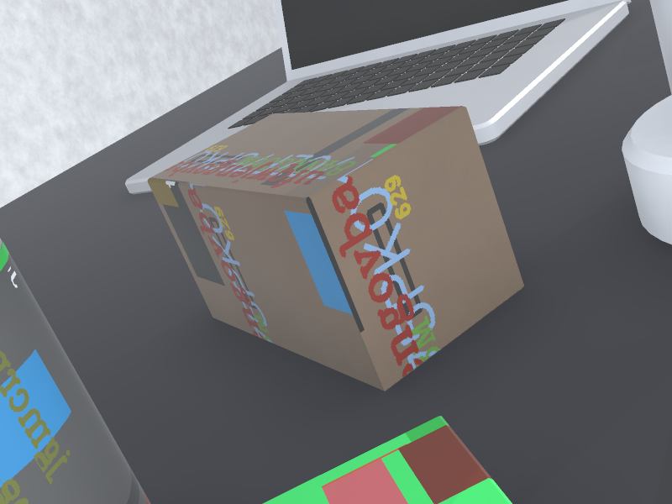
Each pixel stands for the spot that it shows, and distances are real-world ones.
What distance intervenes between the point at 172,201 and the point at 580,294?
0.542 ft

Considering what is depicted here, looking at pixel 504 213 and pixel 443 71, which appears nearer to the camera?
pixel 504 213

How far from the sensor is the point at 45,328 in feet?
0.610

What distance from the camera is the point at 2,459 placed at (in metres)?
0.164

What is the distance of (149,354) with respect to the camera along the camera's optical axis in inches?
14.85

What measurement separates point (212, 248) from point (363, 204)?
96 millimetres

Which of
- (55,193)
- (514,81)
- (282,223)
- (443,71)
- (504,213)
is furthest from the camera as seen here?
(55,193)

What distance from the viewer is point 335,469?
0.198 meters

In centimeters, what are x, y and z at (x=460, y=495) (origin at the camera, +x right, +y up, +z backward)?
(2.6, -5.0, -17.4)

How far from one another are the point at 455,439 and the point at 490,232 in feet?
0.378

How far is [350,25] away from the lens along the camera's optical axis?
2.529 feet

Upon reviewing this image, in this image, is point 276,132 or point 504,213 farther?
point 504,213

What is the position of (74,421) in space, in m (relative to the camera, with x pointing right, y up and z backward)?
(-0.056, -0.036, -0.182)

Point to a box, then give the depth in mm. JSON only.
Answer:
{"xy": [345, 234], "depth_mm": 260}

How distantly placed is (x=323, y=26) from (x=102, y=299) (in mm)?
415

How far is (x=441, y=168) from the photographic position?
0.912 ft

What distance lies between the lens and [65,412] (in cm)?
18.0

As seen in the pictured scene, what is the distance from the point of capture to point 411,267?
0.276 m
